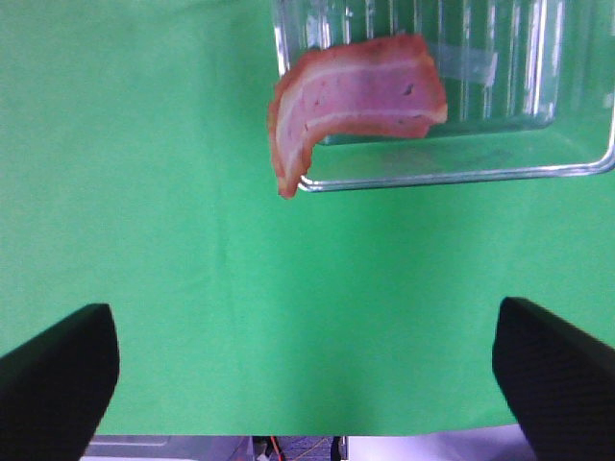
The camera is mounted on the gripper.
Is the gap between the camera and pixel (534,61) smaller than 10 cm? No.
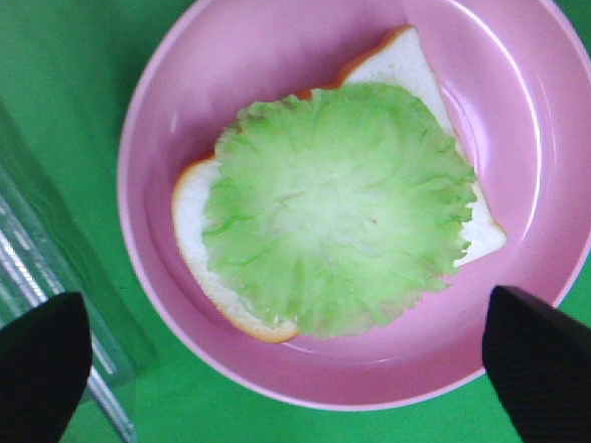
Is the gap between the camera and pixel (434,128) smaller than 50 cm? Yes.
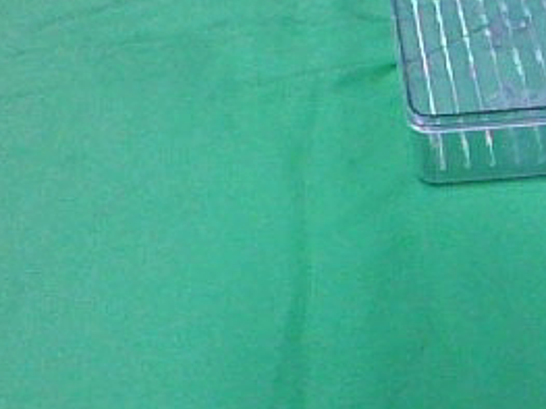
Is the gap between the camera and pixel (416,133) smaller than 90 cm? Yes.
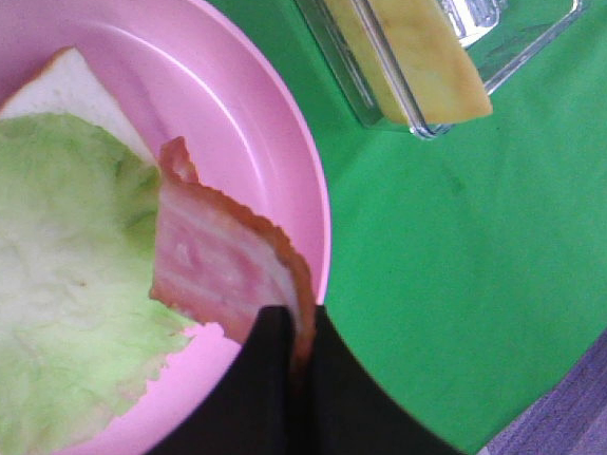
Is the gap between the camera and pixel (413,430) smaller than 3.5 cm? No.
